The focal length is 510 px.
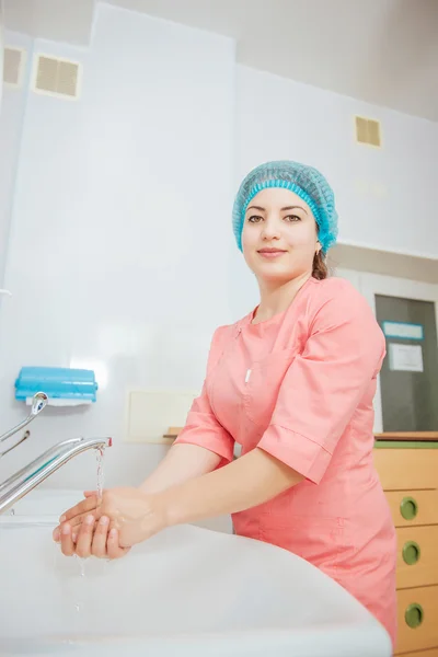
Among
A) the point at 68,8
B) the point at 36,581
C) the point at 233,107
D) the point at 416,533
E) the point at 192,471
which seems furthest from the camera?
the point at 233,107

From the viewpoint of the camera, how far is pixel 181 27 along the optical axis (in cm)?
235

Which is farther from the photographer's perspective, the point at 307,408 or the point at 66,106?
the point at 66,106

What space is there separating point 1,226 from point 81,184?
1.16 ft

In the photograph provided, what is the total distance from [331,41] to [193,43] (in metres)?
0.66

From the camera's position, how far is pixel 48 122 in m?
2.07

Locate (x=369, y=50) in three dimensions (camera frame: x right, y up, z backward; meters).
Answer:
(0.73, 1.35, -2.46)

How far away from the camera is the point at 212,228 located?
7.19ft

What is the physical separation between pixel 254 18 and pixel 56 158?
111 cm

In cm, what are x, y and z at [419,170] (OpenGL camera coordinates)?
(114, 90, -287)

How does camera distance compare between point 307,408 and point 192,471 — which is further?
point 192,471

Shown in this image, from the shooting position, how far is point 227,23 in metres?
2.32

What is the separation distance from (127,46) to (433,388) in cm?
231

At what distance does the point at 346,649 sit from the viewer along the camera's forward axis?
331 millimetres

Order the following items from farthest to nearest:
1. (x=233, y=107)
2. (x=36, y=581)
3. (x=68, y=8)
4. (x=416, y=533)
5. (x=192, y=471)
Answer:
(x=233, y=107), (x=68, y=8), (x=416, y=533), (x=192, y=471), (x=36, y=581)

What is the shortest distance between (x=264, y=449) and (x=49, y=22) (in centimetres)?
212

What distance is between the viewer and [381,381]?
8.77 feet

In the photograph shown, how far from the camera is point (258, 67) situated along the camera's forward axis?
258 centimetres

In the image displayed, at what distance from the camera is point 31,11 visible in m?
2.01

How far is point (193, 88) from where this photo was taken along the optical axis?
2.30 m

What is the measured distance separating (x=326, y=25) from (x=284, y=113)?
1.42 feet

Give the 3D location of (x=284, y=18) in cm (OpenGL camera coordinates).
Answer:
(29, 140, -228)

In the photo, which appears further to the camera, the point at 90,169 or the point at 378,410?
the point at 378,410
